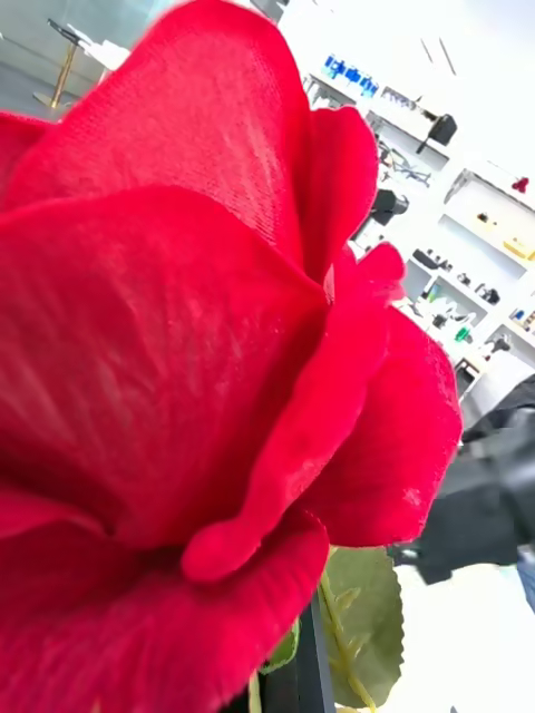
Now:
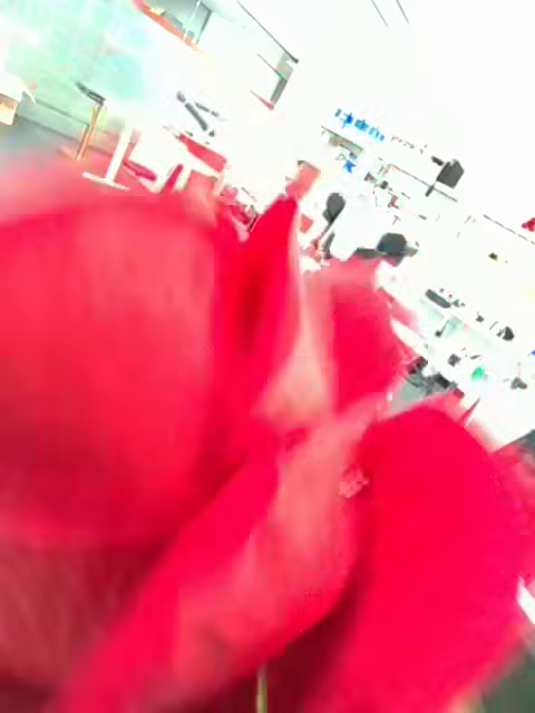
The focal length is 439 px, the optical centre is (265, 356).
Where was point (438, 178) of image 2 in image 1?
[430, 134]
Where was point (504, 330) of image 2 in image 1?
[490, 292]
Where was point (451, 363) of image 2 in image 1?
[437, 324]
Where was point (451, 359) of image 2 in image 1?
[437, 320]
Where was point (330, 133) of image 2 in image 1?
[320, 83]
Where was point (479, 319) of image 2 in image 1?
[466, 281]
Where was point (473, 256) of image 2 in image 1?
[462, 217]
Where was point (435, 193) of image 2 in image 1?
[426, 150]
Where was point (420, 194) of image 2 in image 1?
[411, 151]
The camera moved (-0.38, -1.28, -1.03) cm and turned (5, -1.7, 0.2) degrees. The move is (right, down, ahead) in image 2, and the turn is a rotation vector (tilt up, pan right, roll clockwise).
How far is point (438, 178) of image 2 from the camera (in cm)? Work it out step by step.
Same point in image 1: (430, 134)
Lens distortion: small
With the camera's turn undone = (430, 134) rotated by (-5, 1.7, -0.2) degrees = (438, 177)
Disparity in y = 177 - 178 = -1 px, too small to triangulate
Depth by eye ≈ 468.1 cm
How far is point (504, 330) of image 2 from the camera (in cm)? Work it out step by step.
Same point in image 1: (490, 292)
Lens distortion: small
With the camera's turn undone = (490, 292) rotated by (-5, 1.7, -0.2) degrees = (504, 329)
Disparity in y = 329 - 330 = -1 px, too small to triangulate
Depth by eye ≈ 493.7 cm
